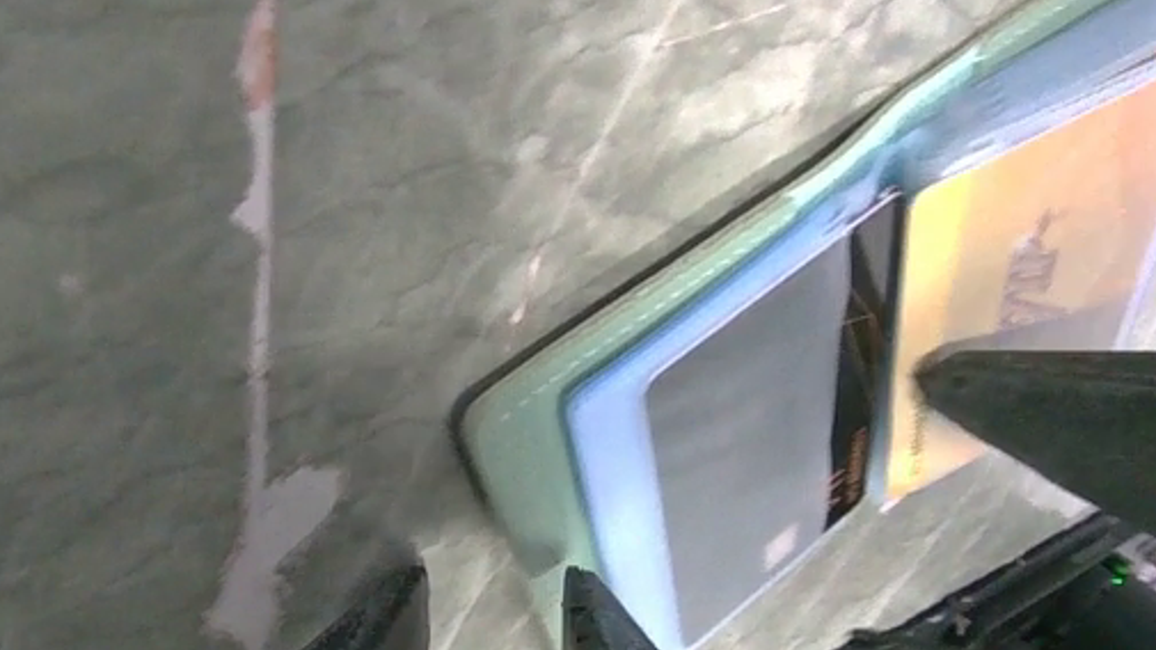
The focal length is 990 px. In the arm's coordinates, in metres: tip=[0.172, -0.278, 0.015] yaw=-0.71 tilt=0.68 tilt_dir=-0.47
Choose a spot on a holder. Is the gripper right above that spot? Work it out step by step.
Holder: at (523, 452)
Going straight down, the gripper lands at: (459, 555)
Offset right in the picture ≈ 0.007 m
Offset up in the picture ≈ 0.021 m
Picture right, in the arm's axes = (cos(yaw), sin(yaw)) = (cos(-0.71), sin(-0.71)) = (0.758, -0.652)
Picture up, in the arm's axes = (-sin(yaw), cos(yaw)) = (0.652, 0.758)
Move = offset right × picture right + offset up × picture up = 0.007 × (0.758, -0.652) + 0.021 × (0.652, 0.758) = (0.019, 0.011) m
New position = tip + move = (0.172, -0.278) + (0.019, 0.011) = (0.191, -0.267) m
Distance to move = √(0.019² + 0.011²) = 0.022 m
Lined up (within 0.02 m)? 0.022 ≥ 0.02, so no
